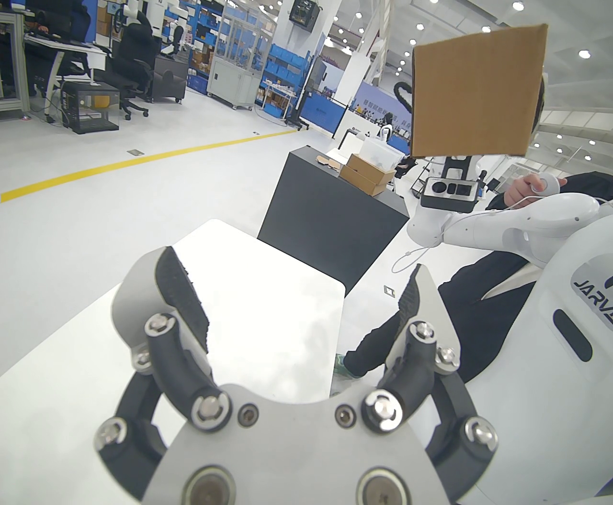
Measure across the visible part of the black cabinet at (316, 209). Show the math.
True span ≈ 71.4 cm
Endpoints: (277, 184), (381, 252)
Span in the image = sqrt((381 - 277)^2 + (252 - 184)^2) = 124 px
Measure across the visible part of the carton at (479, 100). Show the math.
True span ≈ 7.8 cm
Endpoints: (479, 33), (480, 154)
Span in the image = sqrt((480 - 479)^2 + (154 - 33)^2) = 121 px
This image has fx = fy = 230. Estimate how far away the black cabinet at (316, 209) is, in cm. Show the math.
Distance = focal length * true span / span in the image = 230 * 71.4 / 124 = 132.4 cm
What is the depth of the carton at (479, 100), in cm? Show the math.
Distance = focal length * true span / span in the image = 230 * 7.8 / 121 = 14.8 cm
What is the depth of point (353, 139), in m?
2.388
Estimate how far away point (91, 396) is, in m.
0.379
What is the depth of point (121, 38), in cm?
253.5
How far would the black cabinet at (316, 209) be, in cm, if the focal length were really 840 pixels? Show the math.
Distance = focal length * true span / span in the image = 840 * 71.4 / 124 = 483.7 cm
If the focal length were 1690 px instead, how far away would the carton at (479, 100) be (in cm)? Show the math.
Distance = focal length * true span / span in the image = 1690 * 7.8 / 121 = 108.9 cm
